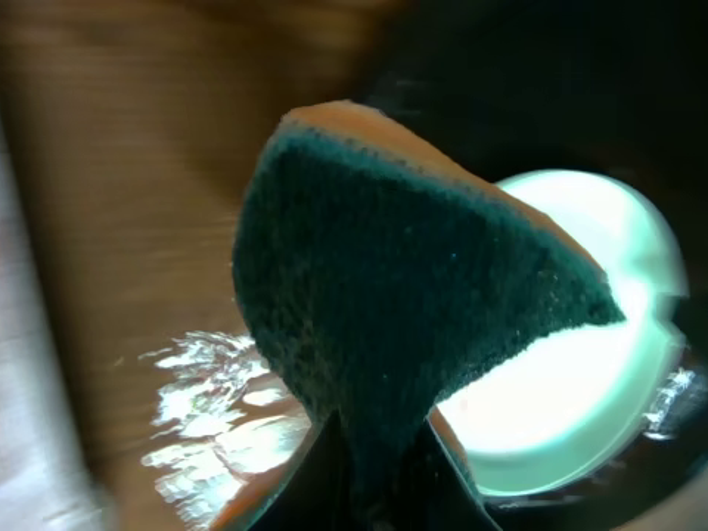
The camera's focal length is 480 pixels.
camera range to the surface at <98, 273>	8.3 in.
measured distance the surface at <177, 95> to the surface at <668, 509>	16.9 in.
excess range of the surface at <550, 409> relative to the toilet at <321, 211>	Not in the image.
